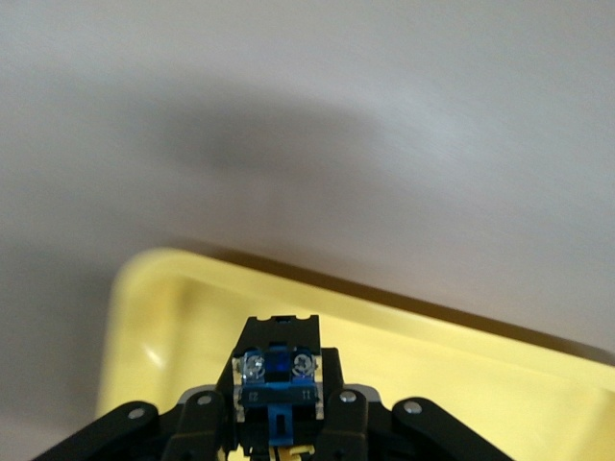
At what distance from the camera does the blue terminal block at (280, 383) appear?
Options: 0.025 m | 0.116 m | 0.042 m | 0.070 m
0.116 m
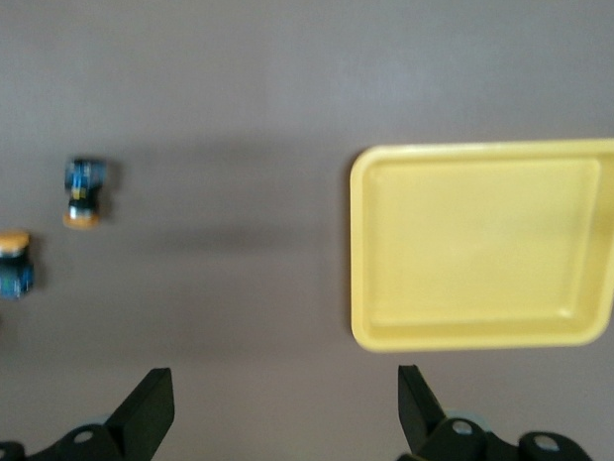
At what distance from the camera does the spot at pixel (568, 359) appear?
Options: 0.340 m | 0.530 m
0.530 m
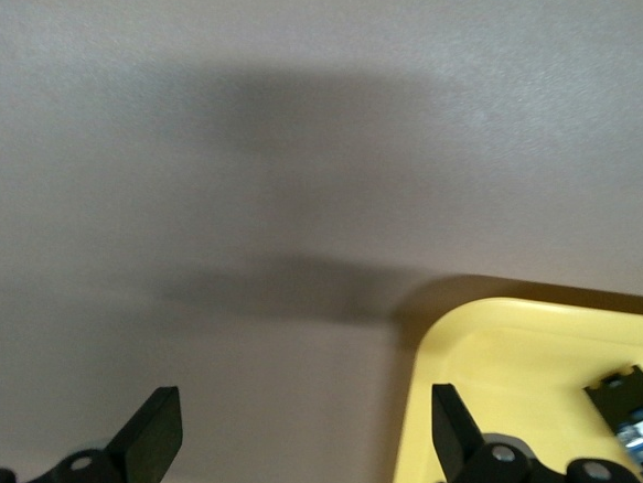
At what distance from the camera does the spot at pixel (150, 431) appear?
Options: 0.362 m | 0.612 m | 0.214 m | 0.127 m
0.127 m
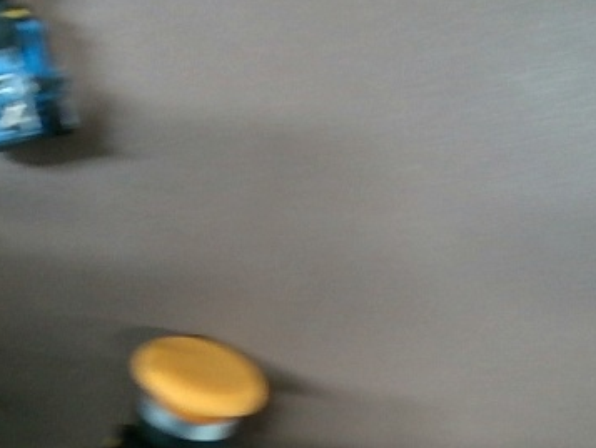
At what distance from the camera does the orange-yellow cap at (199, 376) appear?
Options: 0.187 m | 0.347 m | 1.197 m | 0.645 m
0.187 m
